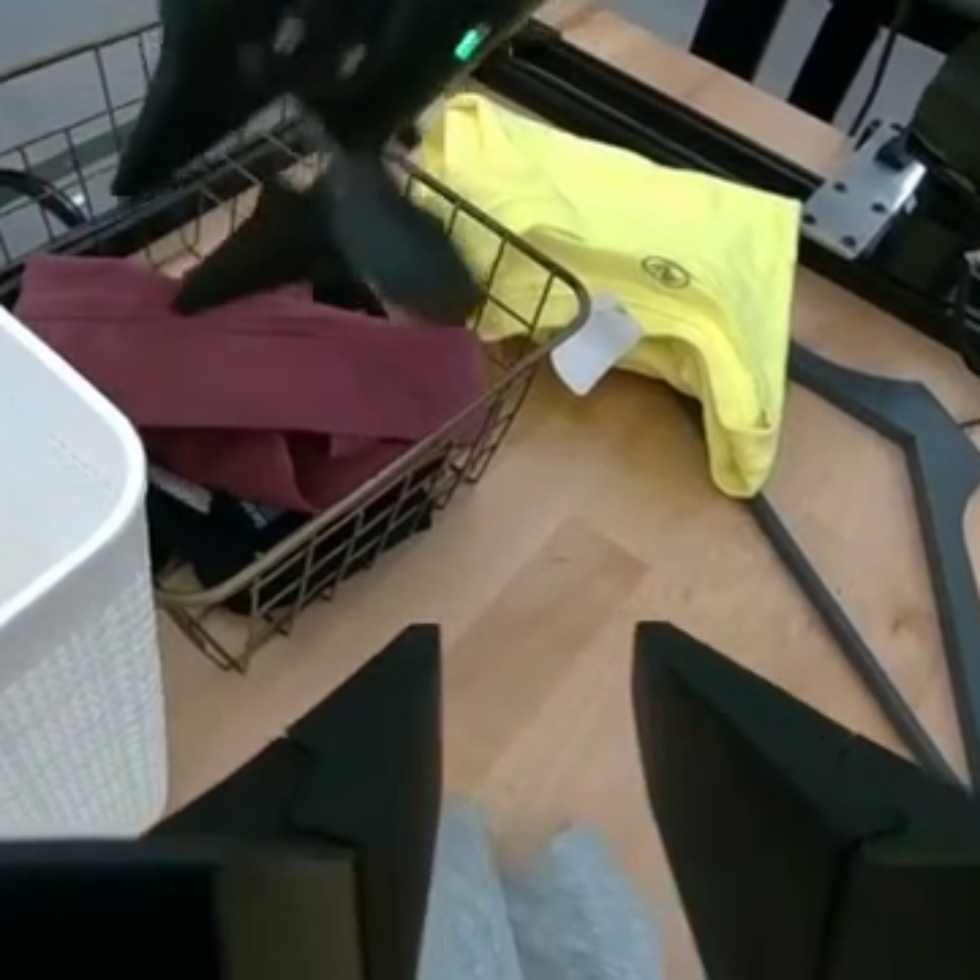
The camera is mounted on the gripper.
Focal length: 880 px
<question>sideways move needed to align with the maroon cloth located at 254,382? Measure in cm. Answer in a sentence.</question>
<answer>Seen from the wrist camera, the maroon cloth located at 254,382 is offset from the fingertips by 9 centimeters left.</answer>
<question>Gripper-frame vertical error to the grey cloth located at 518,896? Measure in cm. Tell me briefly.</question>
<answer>You'd move 19 centimeters down.</answer>
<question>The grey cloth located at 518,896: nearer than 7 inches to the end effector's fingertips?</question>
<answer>no</answer>
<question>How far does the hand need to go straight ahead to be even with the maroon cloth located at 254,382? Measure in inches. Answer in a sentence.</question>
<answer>Counting only the direction the gripper points, the maroon cloth located at 254,382 is ahead of the jaw tips by 11 inches.</answer>
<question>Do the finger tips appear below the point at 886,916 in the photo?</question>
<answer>No.</answer>
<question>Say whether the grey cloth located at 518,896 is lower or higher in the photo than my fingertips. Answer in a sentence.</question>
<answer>In the photo, the grey cloth located at 518,896 appears lower than the fingertips.</answer>
